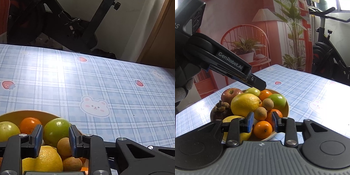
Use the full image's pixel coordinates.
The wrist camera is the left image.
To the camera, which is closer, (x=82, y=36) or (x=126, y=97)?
(x=126, y=97)

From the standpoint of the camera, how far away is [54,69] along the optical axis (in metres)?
0.368

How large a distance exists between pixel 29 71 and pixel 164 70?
51.2cm

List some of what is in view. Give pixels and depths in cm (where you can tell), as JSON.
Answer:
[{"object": "yellow bowl", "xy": [24, 113], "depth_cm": 23.1}, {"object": "blue checked tablecloth", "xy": [79, 79], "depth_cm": 37.0}, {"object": "exercise bike", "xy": [58, 12]}]

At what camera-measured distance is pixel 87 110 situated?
0.311 m

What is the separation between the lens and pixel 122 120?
12.62 inches

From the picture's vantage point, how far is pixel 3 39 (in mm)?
976

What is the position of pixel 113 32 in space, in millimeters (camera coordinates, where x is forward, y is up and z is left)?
(1233, 450, -229)

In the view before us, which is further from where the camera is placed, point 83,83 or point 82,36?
point 82,36

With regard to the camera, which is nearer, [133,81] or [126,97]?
[126,97]

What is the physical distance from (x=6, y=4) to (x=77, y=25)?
500 mm

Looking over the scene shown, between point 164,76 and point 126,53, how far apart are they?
0.675 m

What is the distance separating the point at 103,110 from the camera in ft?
1.066

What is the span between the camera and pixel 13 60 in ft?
1.140

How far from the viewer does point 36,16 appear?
961 mm

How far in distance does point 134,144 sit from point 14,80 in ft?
0.942

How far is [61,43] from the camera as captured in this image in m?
1.091

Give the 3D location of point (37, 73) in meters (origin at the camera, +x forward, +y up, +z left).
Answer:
(0.339, 0.031, 0.112)
